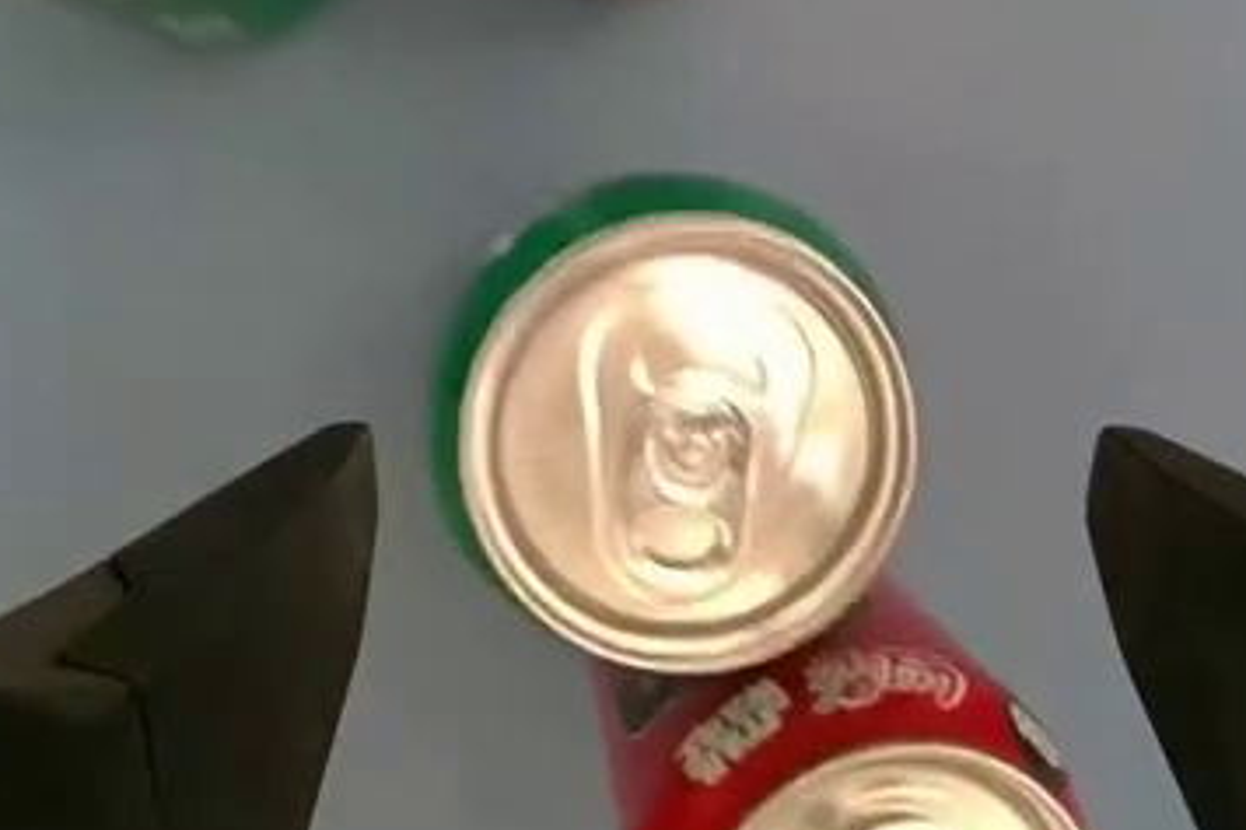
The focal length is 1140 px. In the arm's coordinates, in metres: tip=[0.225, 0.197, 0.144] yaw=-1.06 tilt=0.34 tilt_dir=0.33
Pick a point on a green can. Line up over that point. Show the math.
Green can: pixel (684, 439)
Where the gripper would land: (717, 439)
Offset right in the picture ≈ -0.004 m
Offset up in the picture ≈ 0.000 m
Picture right, in the arm's axes = (cos(yaw), sin(yaw)) = (cos(-1.06), sin(-1.06)) = (0.489, -0.872)
Picture up, in the arm's axes = (-sin(yaw), cos(yaw)) = (0.872, 0.489)
Move = offset right × picture right + offset up × picture up = -0.004 × (0.489, -0.872) + 0.000 × (0.872, 0.489) = (-0.002, 0.003) m
New position = tip + move = (0.225, 0.197) + (-0.002, 0.003) = (0.223, 0.200) m
Distance to move = √((-0.002)² + 0.003²) = 0.004 m
Lined up before moving (within 0.02 m)? 0.004 < 0.02, so yes
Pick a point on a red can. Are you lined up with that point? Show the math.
Red can: pixel (869, 807)
Where the gripper would land: (717, 439)
Offset right in the picture ≈ 0.020 m
Offset up in the picture ≈ -0.046 m
Picture right, in the arm's axes = (cos(yaw), sin(yaw)) = (cos(-1.06), sin(-1.06)) = (0.489, -0.872)
Picture up, in the arm's axes = (-sin(yaw), cos(yaw)) = (0.872, 0.489)
Move = offset right × picture right + offset up × picture up = 0.020 × (0.489, -0.872) + (-0.046) × (0.872, 0.489) = (-0.030, -0.040) m
New position = tip + move = (0.225, 0.197) + (-0.030, -0.040) = (0.195, 0.157) m
Distance to move = √((-0.030)² + (-0.040)²) = 0.050 m
Lined up (within 0.02 m)? 0.050 ≥ 0.02, so no
